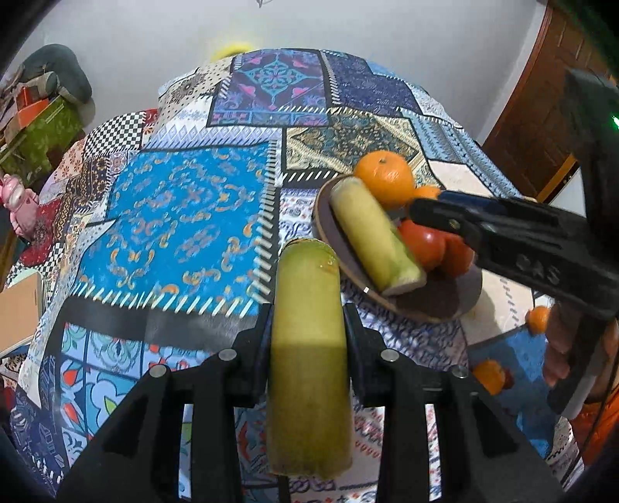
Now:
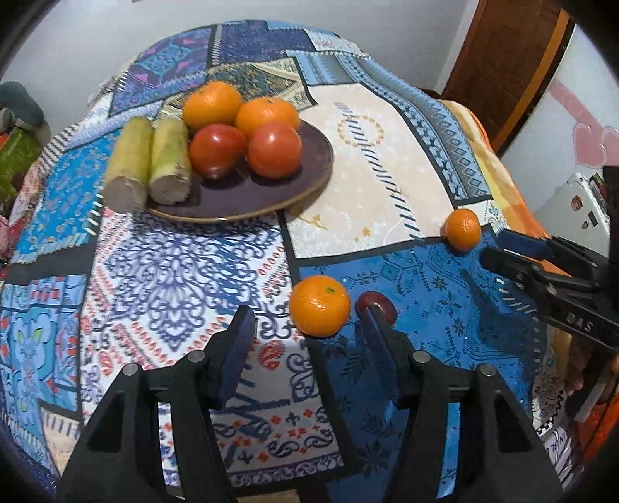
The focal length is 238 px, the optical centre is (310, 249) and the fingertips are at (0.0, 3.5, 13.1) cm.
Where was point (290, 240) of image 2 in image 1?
[463, 331]
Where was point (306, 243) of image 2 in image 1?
[470, 332]
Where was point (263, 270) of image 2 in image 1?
[454, 355]
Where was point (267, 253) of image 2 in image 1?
[454, 342]
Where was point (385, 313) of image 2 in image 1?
[508, 381]
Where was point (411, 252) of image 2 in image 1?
[515, 337]
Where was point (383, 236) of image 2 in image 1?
[503, 326]
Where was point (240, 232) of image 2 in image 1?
[438, 325]
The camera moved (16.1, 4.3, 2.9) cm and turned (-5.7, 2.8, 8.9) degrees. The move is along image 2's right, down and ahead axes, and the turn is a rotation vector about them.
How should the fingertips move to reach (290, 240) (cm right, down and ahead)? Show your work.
Same point in image 1: (463, 331)
Lens distortion: too large to triangulate
Depth by eye ≈ 16.8 cm
Right of the camera = (x - centre x) × depth / focal length = (290 - 310) × 16.8 / 238 = -1.4 cm
Down from the camera = (y - centre y) × depth / focal length = (240 - 249) × 16.8 / 238 = -0.6 cm
Offset = (right, down, depth) - fingertips = (-1.4, -0.6, 16.8) - (0.0, 3.5, 13.1) = (-1.4, -4.1, 3.7) cm
Between the fingers? no
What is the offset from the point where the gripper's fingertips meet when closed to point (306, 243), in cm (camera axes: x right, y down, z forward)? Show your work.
Same point in image 1: (470, 332)
Lens distortion: too large to triangulate
Depth by eye ≈ 16.9 cm
Right of the camera = (x - centre x) × depth / focal length = (306 - 310) × 16.9 / 238 = -0.3 cm
Down from the camera = (y - centre y) × depth / focal length = (243 - 249) × 16.9 / 238 = -0.4 cm
Offset = (right, down, depth) - fingertips = (-0.3, -0.4, 16.9) - (0.0, 3.5, 13.1) = (-0.3, -3.9, 3.8) cm
Between the fingers? no
